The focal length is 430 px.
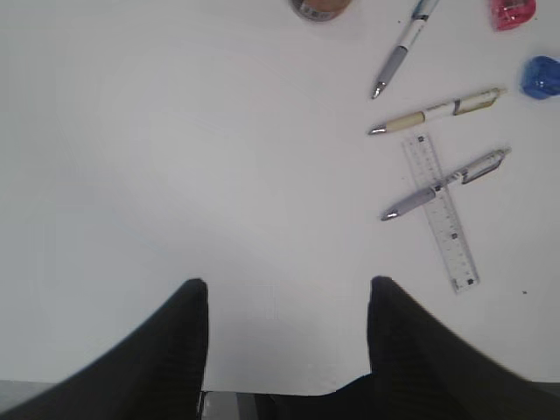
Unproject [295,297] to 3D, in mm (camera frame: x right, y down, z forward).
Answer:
(13, 92, 388)

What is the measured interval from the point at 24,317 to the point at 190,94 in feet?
0.743

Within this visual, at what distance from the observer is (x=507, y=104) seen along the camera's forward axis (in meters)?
0.430

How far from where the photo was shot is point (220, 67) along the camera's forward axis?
0.382 meters

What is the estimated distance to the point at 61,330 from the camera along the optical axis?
0.353 meters

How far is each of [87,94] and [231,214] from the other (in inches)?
6.14

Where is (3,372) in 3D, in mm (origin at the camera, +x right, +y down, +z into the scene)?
(-220, 140, 345)

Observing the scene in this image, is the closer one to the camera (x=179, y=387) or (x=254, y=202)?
(x=179, y=387)

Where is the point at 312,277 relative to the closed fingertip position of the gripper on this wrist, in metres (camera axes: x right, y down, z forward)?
(0.027, 0.043, 0.271)

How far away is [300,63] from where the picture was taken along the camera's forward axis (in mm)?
395

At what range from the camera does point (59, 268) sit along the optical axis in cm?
35.3

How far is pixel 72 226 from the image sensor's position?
35.6cm

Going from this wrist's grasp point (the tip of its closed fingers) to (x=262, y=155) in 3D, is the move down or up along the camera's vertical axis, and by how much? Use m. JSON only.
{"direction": "up", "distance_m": 0.068}

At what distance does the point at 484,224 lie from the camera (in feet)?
1.388

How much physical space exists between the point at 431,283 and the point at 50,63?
389 millimetres

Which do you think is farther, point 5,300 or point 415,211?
point 415,211

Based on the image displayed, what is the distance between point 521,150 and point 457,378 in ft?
1.388

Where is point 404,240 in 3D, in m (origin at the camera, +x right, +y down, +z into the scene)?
(0.117, 0.042, 0.408)

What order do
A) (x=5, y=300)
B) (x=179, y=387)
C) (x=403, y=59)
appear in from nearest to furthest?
(x=179, y=387)
(x=5, y=300)
(x=403, y=59)

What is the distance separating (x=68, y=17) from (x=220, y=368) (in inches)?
12.75

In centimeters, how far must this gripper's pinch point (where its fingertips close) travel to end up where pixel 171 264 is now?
26.8

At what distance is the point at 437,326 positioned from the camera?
9.1cm

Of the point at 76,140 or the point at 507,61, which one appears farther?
the point at 507,61

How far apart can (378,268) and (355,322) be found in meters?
0.054

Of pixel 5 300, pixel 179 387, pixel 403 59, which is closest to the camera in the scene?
pixel 179 387

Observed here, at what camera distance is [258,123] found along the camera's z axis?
0.386m

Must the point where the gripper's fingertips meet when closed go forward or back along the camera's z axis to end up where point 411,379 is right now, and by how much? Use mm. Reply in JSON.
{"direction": "back", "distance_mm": 34}
